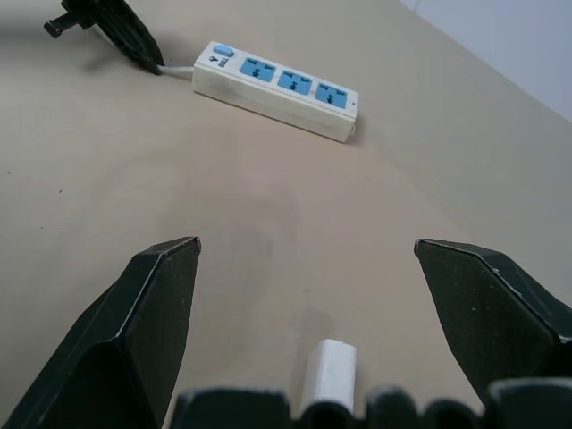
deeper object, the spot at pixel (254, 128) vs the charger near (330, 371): The spot at pixel (254, 128)
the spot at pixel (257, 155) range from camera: 34 centimetres
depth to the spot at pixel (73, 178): 27 centimetres
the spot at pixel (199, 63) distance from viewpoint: 34 centimetres
